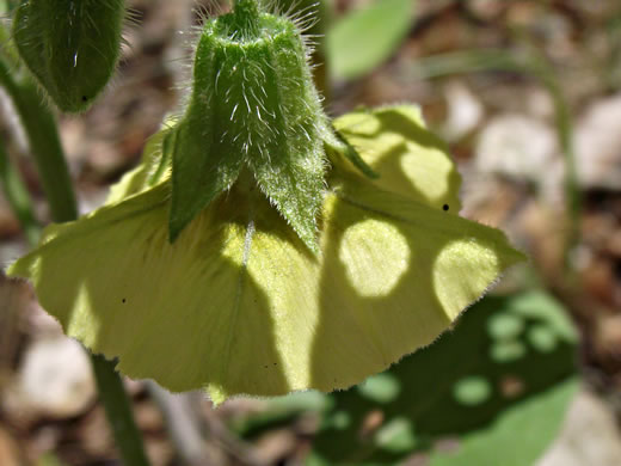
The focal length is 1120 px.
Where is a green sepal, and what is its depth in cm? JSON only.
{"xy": [251, 124], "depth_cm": 4.4}
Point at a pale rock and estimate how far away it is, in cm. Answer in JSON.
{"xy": [522, 153], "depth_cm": 9.2}
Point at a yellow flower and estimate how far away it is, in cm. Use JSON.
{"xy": [270, 274], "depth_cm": 4.4}
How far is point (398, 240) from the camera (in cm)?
4.4
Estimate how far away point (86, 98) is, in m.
0.04
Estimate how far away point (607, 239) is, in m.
0.08
